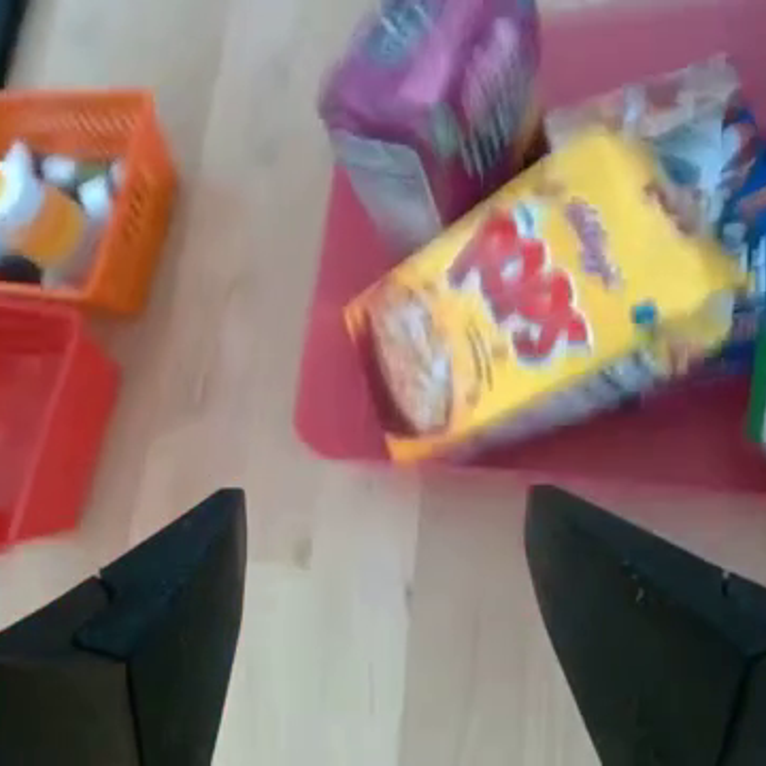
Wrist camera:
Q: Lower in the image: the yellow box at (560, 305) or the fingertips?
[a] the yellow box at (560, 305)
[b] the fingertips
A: [b]
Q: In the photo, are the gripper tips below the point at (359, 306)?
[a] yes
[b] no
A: [a]
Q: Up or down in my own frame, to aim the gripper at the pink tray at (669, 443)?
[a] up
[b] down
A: [b]
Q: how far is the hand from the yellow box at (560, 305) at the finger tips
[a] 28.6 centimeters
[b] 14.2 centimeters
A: [b]
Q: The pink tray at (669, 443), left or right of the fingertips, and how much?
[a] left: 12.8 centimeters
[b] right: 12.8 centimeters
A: [b]
